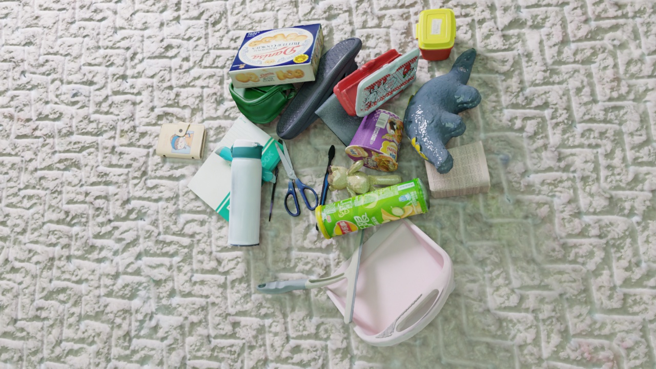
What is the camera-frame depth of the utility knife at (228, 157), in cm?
104.1
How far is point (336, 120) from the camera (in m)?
0.986
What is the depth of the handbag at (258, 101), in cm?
105.0
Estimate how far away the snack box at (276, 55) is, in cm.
104.0
